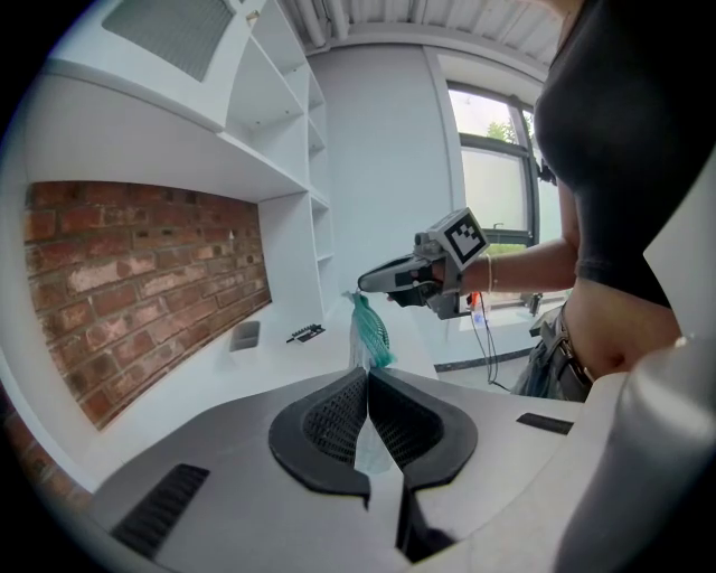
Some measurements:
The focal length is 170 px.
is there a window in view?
Yes, there's a dark-framed window on the right behind the person.
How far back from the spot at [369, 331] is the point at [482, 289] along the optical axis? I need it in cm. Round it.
11
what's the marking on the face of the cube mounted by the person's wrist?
It's a black and white square marker, like a fiducial tag.
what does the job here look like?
Someone seems to be handling a soft green item over a white surface using handheld grippers.
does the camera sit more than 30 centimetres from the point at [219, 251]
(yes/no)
Yes.
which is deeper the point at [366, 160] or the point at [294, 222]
point at [366, 160]
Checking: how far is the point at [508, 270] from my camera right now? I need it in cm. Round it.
21
